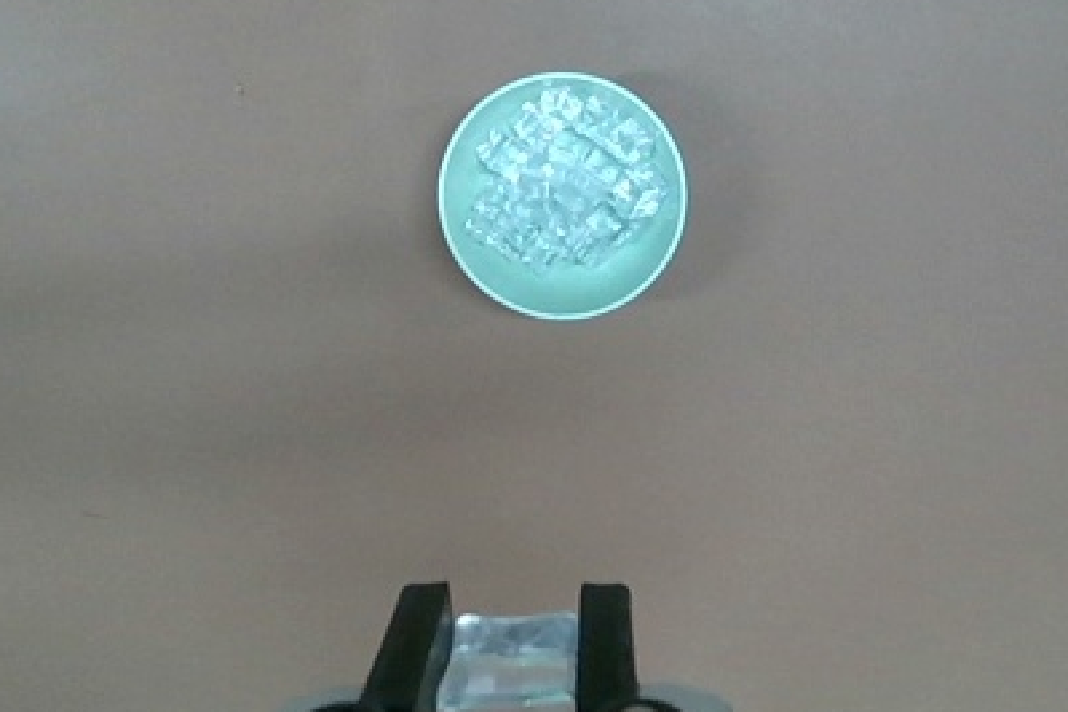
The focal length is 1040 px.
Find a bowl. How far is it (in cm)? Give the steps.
Position in the image: (571, 293)
Edge pixels: (440, 196), (686, 196)
Apparent span = 686 − 440 = 246 px
Physical span ≈ 13.8 cm
Distance = focal length × physical span / apparent span = 1040 × 13.8 / 246 = 58.3 cm
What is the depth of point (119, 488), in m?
0.665
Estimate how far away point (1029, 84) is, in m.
0.594
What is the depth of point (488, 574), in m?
0.665
